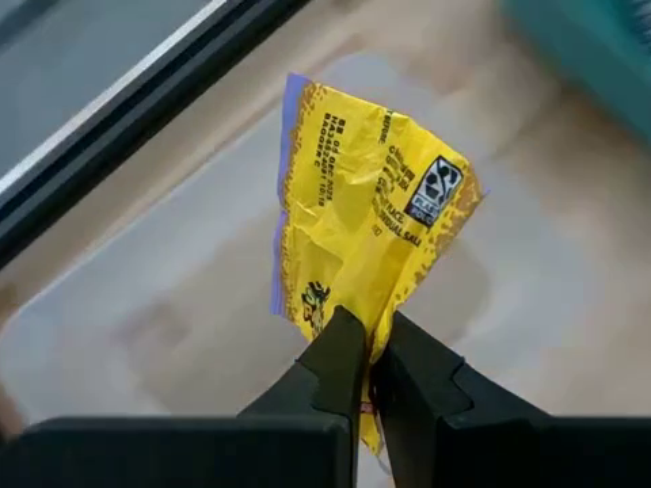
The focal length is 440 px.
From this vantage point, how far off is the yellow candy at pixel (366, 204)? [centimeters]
around 10.3 cm
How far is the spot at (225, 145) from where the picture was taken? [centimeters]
around 23.8 cm
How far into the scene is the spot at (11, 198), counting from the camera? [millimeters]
around 221 mm
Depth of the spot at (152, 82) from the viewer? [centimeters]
around 23.1 cm
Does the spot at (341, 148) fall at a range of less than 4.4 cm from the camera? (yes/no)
no
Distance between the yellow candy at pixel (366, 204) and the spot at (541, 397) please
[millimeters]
around 159 mm
